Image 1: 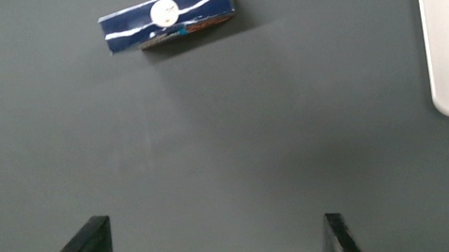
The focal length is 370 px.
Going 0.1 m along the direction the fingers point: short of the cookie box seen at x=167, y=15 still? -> Yes
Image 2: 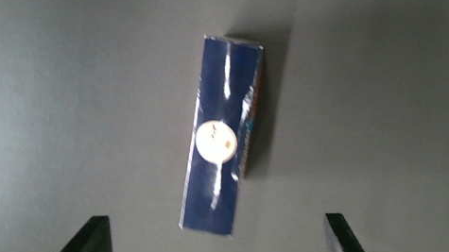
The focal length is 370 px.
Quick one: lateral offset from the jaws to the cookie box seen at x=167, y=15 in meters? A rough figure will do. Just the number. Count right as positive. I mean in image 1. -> -0.07
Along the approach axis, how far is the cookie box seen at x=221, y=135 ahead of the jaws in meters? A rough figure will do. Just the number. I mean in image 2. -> 0.10
